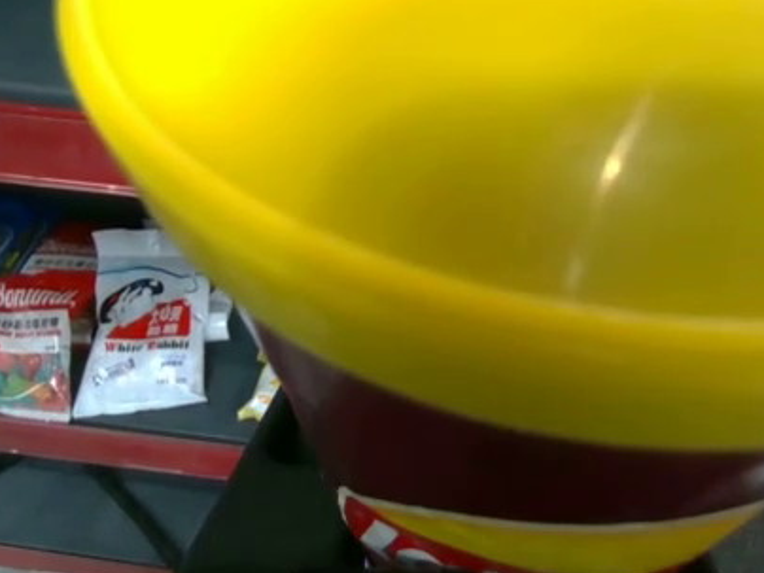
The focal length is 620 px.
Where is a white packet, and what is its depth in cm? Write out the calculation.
Position in the image: (144, 375)
Endpoints: (139, 409), (146, 232)
Span in the image = sqrt((146 - 139)^2 + (409 - 232)^2) = 177 px
Physical span: about 20.7 cm
Distance from the camera = focal length * physical span / span in the image = 620 * 20.7 / 177 = 72.5 cm
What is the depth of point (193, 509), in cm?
98.8
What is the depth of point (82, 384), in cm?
66.3
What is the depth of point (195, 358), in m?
0.67
